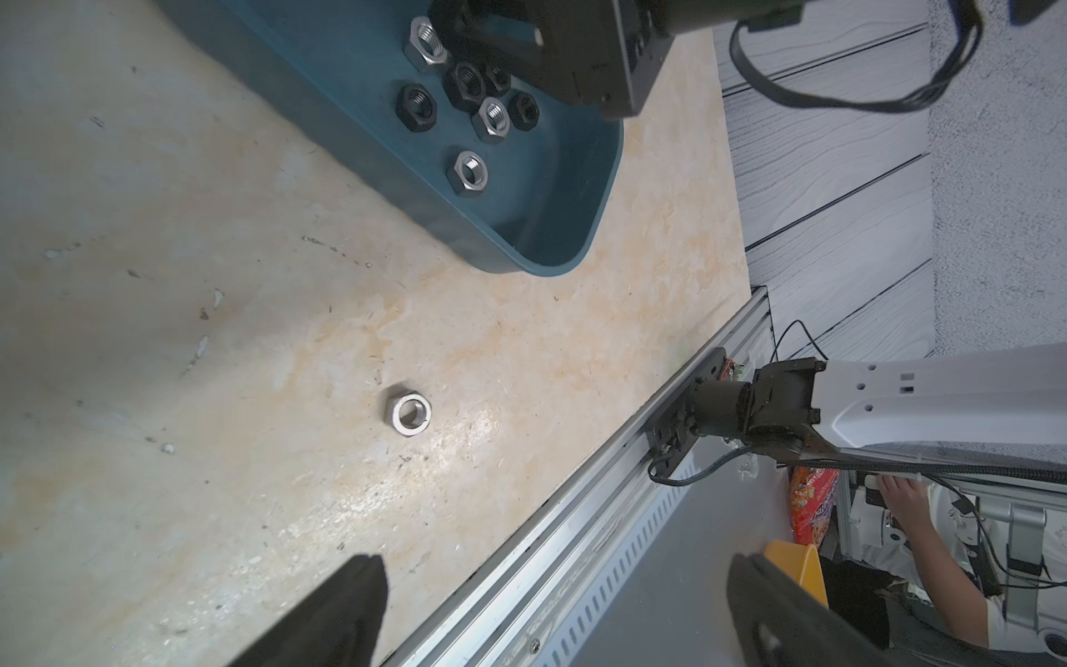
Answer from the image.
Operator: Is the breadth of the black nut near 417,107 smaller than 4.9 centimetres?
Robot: Yes
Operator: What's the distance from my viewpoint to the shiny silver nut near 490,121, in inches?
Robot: About 10.4 inches from the camera.
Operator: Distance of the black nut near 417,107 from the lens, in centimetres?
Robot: Its depth is about 22.8 centimetres.
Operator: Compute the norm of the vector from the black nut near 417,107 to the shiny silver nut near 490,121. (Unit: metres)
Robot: Straight line: 0.056 metres.
